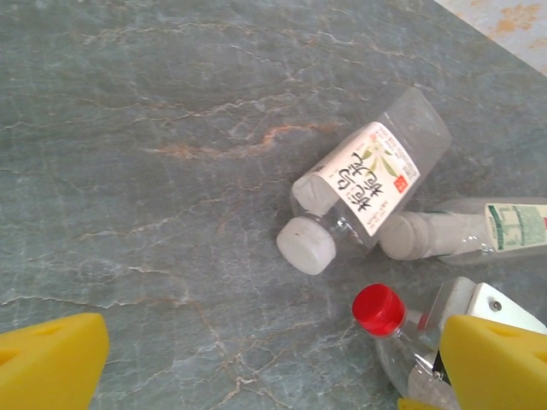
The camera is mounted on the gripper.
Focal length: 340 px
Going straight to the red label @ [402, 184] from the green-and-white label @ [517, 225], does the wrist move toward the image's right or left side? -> left
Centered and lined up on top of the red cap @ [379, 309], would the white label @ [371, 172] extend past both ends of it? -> yes
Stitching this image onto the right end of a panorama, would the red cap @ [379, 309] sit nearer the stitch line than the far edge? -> no
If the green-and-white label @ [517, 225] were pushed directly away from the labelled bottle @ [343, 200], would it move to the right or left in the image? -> right
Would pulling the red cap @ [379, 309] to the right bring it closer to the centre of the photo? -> no
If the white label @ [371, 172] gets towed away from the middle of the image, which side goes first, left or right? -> right
